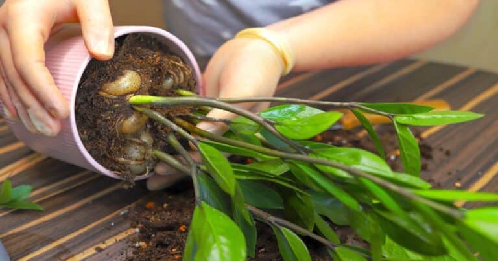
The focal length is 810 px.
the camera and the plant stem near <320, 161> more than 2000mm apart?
No

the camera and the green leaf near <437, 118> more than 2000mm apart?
No

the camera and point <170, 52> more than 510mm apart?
Yes

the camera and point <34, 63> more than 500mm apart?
Yes

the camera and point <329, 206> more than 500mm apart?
Yes

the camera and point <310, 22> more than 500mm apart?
Yes

